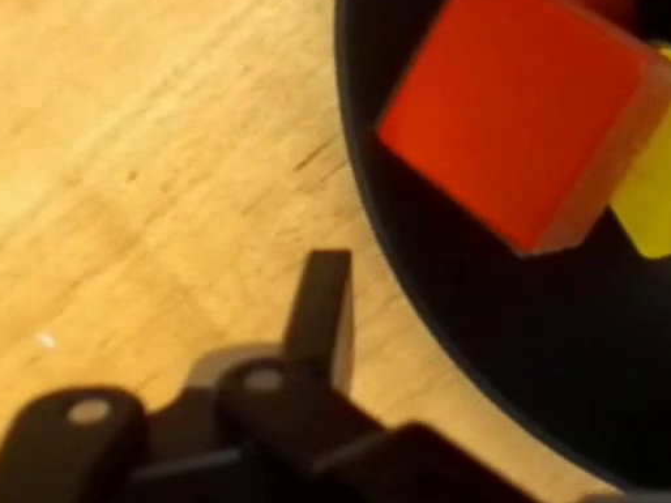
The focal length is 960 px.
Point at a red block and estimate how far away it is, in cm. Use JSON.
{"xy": [534, 94], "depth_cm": 15.5}
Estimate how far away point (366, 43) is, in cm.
16.6
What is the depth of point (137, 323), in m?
0.25
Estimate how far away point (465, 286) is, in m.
0.18
